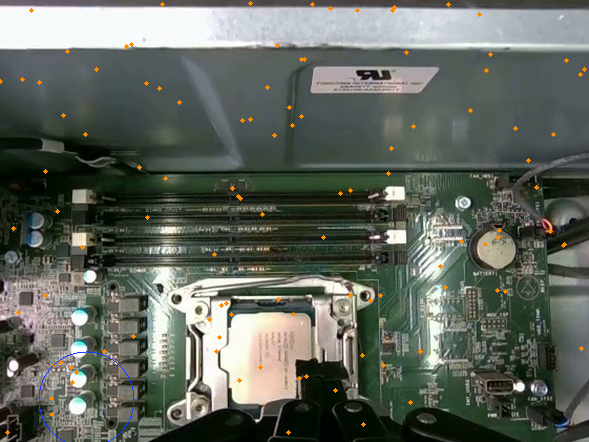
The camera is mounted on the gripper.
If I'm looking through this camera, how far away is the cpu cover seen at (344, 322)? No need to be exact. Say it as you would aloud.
Twenty-one centimetres
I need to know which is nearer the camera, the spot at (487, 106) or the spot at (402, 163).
The spot at (487, 106)
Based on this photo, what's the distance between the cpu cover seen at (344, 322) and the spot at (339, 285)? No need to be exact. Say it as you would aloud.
Two centimetres
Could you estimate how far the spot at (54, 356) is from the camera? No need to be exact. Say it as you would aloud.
Twenty centimetres
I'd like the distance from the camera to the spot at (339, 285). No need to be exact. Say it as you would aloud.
Twenty-one centimetres
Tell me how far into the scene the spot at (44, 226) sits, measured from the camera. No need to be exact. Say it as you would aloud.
Twenty centimetres
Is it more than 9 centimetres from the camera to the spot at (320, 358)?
Yep
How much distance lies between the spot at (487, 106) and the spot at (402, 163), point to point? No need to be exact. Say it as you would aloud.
Eight centimetres
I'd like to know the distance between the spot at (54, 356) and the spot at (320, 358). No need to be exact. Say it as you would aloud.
Thirteen centimetres
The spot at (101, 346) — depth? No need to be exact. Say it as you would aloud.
Twenty centimetres
